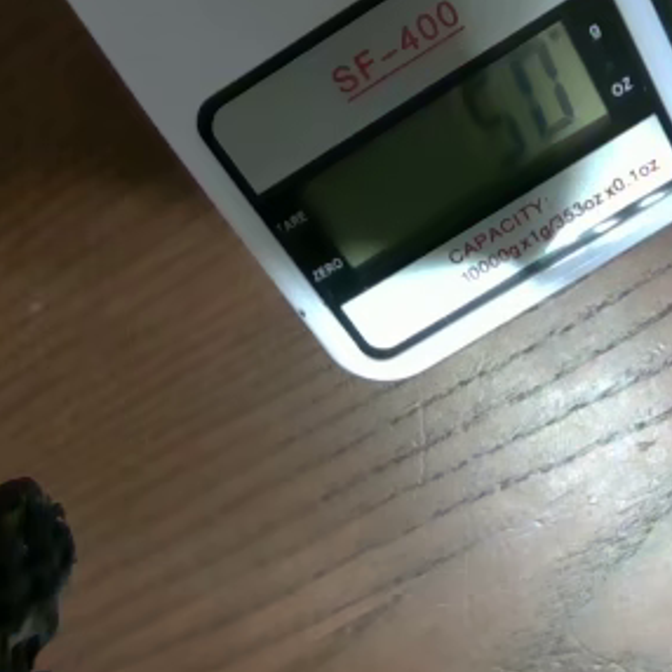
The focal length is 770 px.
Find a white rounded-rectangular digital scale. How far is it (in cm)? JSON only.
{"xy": [468, 45], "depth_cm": 12.4}
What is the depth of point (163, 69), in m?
0.120
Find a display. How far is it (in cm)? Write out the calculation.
Location: (468, 149)
Endpoints: (332, 238), (589, 73)
Apparent size = √((589 − 332)² + (238 − 73)²) = 305 px
True size ≈ 5.2 cm
Depth = focal length × true size ÷ apparent size = 770 × 5.2 ÷ 305 = 13.1 cm
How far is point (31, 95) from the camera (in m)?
0.142
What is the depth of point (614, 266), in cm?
15.8
